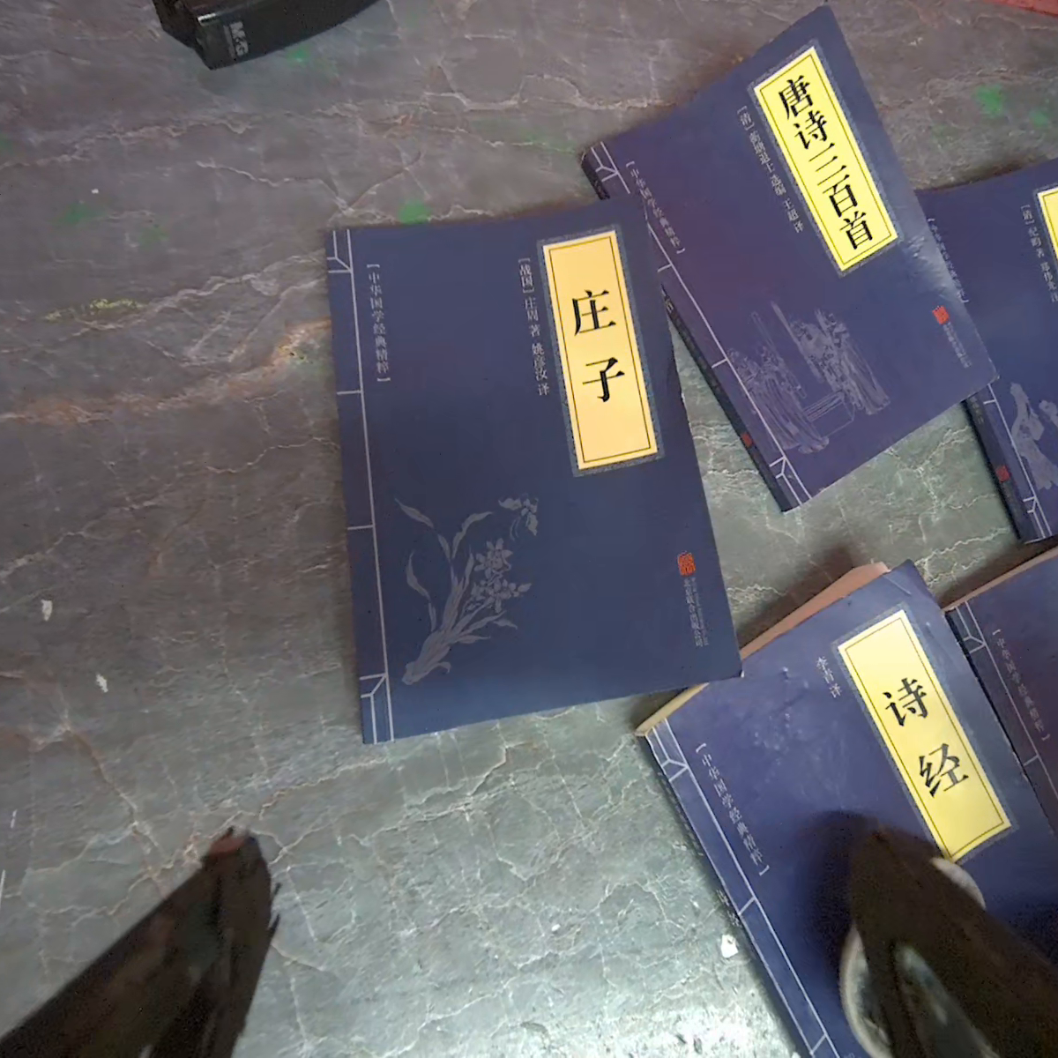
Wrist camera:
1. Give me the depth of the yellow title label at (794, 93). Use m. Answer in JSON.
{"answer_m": 0.283}
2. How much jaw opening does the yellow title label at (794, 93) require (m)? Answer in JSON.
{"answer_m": 0.033}
